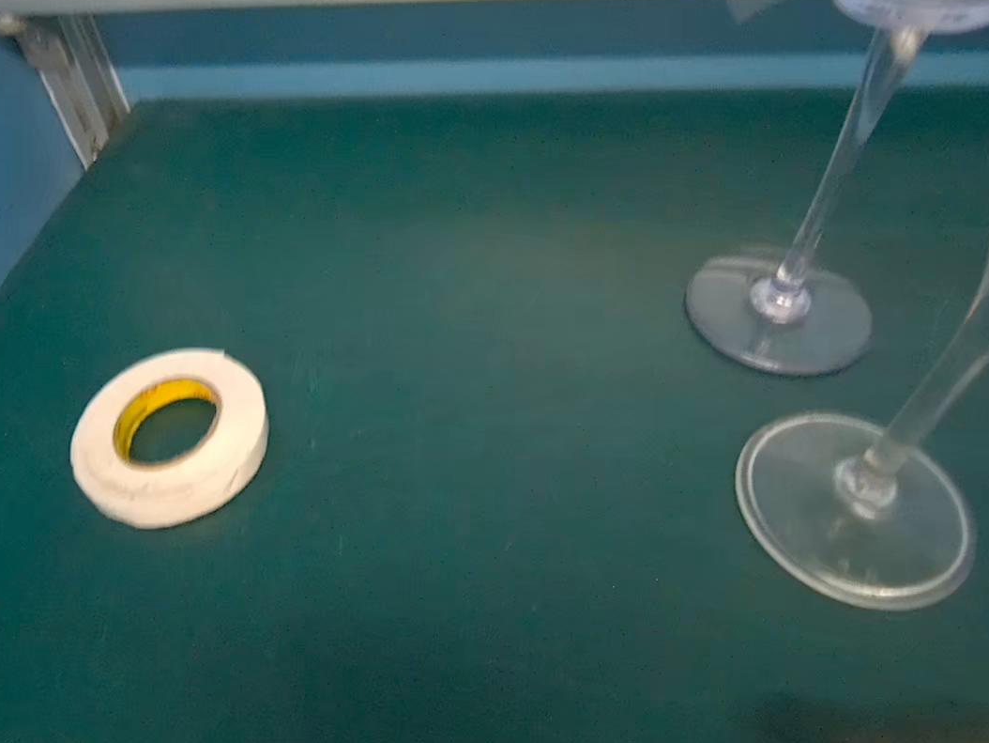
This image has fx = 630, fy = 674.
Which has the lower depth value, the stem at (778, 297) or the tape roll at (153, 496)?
tape roll

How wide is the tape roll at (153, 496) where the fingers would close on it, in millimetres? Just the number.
73

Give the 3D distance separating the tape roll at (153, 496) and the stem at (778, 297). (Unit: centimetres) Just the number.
25.9

